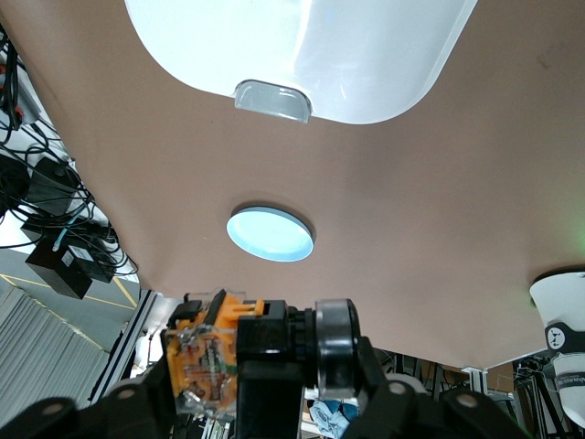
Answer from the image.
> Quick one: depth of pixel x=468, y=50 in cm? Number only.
37.9
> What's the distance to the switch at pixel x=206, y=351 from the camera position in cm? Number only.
12.1
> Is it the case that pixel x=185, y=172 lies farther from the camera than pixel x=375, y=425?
Yes.
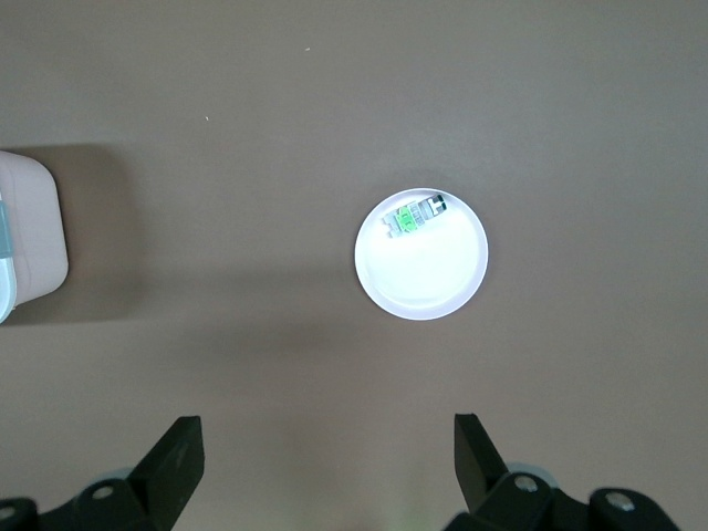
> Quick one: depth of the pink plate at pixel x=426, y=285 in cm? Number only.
61.3
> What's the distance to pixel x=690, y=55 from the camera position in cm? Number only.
56.0
